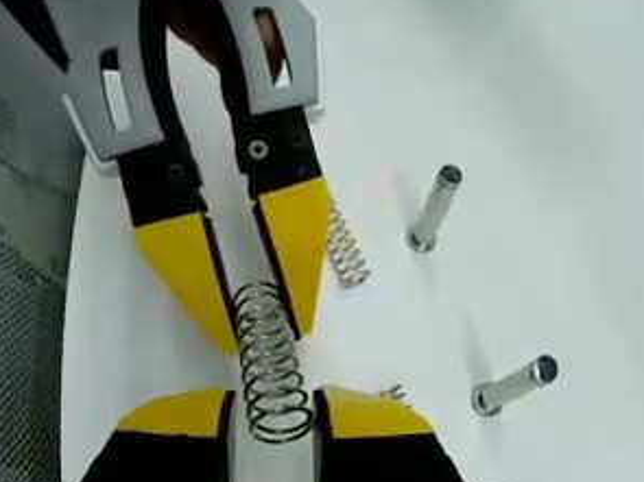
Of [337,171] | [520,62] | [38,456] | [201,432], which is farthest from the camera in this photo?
[520,62]

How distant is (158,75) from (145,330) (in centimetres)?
13.2

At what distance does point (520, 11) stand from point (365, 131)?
0.254m

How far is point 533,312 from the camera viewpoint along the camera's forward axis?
0.232m

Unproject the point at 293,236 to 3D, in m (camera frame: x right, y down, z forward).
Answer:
(-0.008, -0.001, 0.135)

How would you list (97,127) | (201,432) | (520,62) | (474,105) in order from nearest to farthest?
(201,432)
(97,127)
(474,105)
(520,62)

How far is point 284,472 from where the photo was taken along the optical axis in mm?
185

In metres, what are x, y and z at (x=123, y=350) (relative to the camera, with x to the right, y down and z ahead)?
(-0.095, 0.055, 0.207)

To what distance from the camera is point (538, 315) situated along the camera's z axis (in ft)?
0.758

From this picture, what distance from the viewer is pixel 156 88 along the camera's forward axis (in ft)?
0.419

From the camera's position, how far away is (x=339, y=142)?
0.284 m

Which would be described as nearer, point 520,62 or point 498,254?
point 498,254

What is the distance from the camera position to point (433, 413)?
203mm

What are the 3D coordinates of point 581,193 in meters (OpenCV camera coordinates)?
(0.177, -0.028, 0.278)

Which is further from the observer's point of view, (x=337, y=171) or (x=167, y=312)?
(x=337, y=171)

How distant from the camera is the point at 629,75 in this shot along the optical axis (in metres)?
0.360

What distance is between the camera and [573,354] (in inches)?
8.67

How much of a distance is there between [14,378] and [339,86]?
0.916 ft

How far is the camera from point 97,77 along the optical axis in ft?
0.386

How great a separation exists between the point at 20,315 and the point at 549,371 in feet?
0.877

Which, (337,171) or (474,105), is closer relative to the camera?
(337,171)

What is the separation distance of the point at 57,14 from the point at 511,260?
0.245 metres

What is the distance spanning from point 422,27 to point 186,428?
1.211 feet
